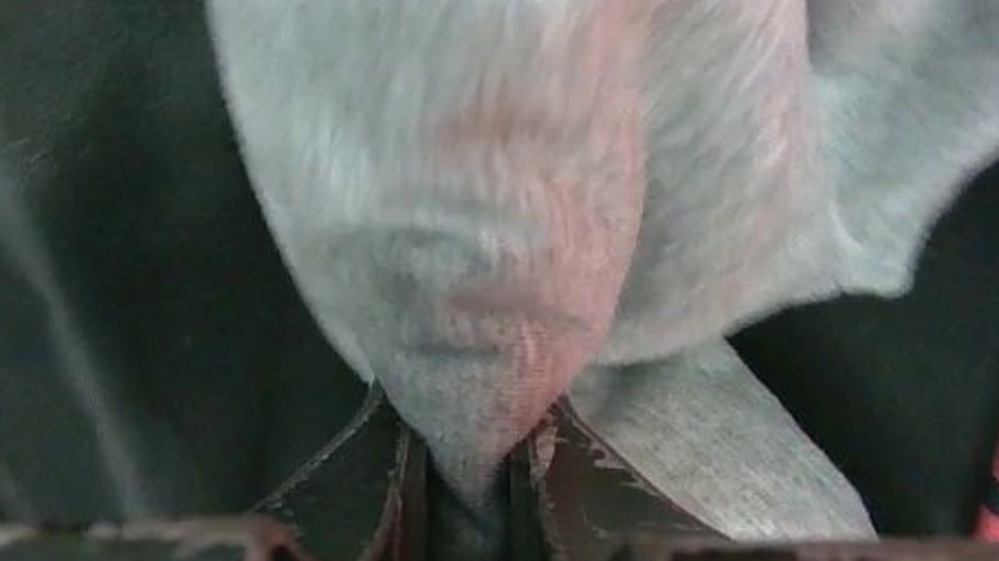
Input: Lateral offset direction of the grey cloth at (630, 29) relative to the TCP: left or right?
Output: right
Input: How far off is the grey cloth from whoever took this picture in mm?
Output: around 87 mm
